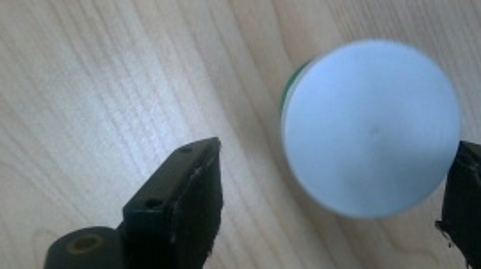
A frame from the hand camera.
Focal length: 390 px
open gripper how much for the round white cap? I need it in m. Format: JSON
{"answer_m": 0.040}

Estimate the distance between the camera and the round white cap. I need it in m. Format: JSON
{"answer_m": 0.085}

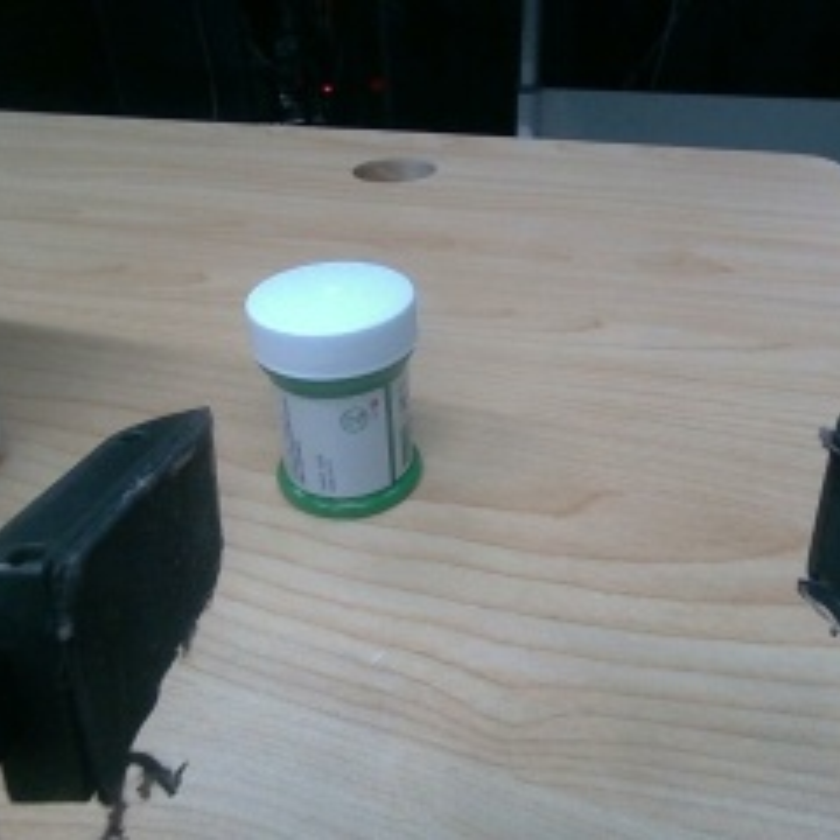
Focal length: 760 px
open gripper how much for the white lid at 330,309? I need it in m. Format: JSON
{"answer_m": 0.038}

Estimate the distance between the camera and the white lid at 330,309. I need it in m. Format: JSON
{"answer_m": 0.176}

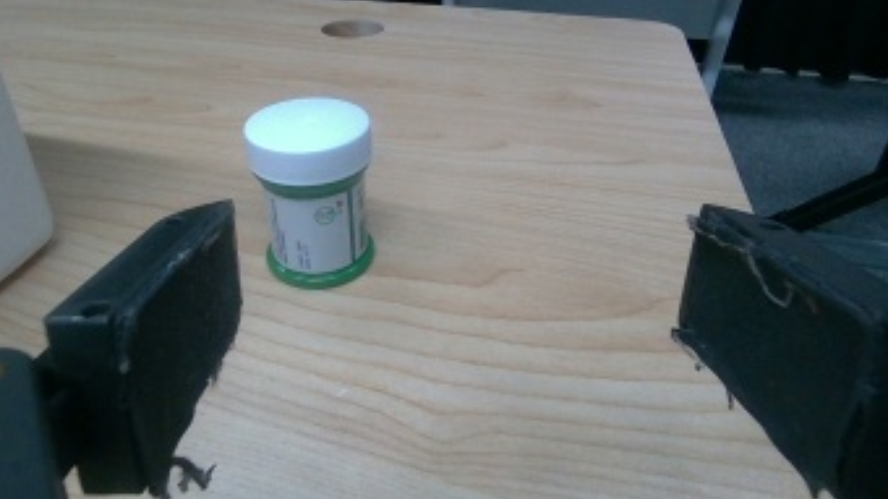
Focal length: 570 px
Estimate the distance between the camera and the white lid at 306,134. I need it in m. Format: JSON
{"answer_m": 0.176}

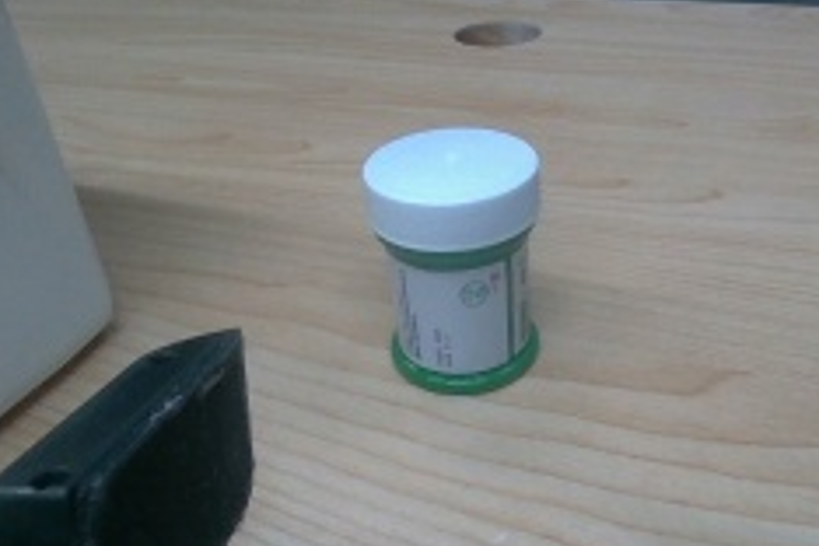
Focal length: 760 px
Estimate the distance between the camera and the white lid. I need it in m. Format: JSON
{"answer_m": 0.168}

